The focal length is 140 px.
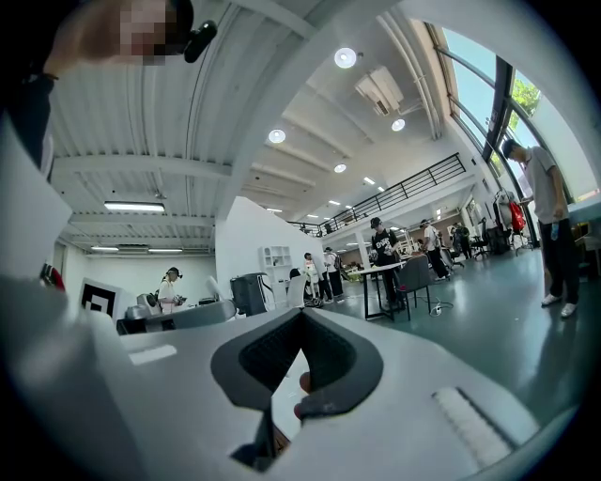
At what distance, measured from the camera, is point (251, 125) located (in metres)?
1.150

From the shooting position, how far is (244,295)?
240.6 centimetres

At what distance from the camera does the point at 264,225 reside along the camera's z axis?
4.314 metres

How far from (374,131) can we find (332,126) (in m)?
1.700

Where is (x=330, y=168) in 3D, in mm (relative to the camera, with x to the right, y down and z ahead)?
(1367, -3556, 6743)

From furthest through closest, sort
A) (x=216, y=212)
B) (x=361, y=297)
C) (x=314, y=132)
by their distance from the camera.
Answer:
1. (x=314, y=132)
2. (x=361, y=297)
3. (x=216, y=212)

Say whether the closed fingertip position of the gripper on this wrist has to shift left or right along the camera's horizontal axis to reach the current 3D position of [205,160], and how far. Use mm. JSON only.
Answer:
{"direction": "left", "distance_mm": 1320}

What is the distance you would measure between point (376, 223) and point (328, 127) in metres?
4.461

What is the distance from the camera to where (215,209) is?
2.762 metres

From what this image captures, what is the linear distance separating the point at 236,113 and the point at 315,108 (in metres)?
4.148

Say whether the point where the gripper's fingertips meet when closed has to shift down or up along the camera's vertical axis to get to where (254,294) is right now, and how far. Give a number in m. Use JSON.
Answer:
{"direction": "down", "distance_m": 0.984}

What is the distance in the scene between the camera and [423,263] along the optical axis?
1410mm

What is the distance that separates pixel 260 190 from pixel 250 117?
20.593ft

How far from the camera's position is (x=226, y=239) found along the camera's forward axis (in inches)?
116.28

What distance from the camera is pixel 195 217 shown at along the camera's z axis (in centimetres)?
286.9

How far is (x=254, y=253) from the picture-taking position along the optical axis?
3748 millimetres

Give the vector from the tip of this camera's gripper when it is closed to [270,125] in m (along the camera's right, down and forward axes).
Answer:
(-0.302, -1.135, 1.024)

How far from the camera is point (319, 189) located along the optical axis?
25.535 feet

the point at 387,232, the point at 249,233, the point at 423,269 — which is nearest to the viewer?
the point at 423,269

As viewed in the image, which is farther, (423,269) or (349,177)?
(349,177)

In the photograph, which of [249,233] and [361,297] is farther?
[249,233]

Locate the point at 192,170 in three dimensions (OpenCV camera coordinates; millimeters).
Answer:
(-1448, -892, 1482)

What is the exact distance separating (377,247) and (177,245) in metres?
5.504

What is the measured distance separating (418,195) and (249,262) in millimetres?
5957

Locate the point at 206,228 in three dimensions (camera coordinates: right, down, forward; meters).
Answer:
(-2.748, -0.271, 3.555)

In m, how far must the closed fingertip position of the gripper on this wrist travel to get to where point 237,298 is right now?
2.864
